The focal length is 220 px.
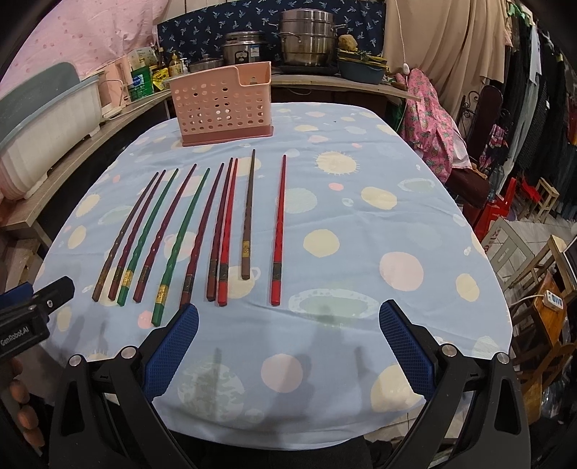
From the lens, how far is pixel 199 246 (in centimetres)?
21.5

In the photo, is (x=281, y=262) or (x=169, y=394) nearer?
(x=169, y=394)

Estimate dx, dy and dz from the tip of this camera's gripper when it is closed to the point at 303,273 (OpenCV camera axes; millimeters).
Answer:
(11, -9, 68)

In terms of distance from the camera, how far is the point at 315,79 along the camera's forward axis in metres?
0.735

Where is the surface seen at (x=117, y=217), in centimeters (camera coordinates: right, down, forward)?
(-25.4, -3.7, 25.7)

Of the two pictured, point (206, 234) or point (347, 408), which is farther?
point (206, 234)

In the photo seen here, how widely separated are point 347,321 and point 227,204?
0.188 meters

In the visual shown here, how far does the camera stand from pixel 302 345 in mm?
155

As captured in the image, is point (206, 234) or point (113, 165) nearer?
point (206, 234)

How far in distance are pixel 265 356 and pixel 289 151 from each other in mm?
300

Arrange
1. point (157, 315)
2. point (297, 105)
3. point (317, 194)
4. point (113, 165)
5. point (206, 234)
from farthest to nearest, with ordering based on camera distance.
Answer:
point (297, 105) → point (113, 165) → point (317, 194) → point (206, 234) → point (157, 315)

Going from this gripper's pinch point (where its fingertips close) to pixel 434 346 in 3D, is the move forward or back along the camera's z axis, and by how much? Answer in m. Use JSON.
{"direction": "back", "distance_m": 0.062}

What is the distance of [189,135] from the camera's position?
371mm

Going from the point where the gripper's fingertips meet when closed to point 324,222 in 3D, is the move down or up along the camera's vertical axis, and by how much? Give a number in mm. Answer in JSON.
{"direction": "up", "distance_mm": 58}

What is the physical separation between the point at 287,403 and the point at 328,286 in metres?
0.102

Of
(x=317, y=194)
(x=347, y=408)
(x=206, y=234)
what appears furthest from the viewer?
(x=317, y=194)

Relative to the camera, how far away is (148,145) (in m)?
0.418

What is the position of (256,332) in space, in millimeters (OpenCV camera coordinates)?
(-26, 70, 162)

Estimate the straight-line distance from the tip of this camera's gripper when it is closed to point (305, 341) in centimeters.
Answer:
4.8

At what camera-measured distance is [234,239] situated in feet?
0.735

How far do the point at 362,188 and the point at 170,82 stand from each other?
378mm

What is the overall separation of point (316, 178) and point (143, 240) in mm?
234

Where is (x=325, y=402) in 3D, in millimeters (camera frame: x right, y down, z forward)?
(25, 112, 125)

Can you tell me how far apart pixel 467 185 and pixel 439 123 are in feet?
1.081

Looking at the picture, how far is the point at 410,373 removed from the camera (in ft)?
0.232

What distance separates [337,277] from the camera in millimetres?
193

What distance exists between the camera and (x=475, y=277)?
0.182 meters
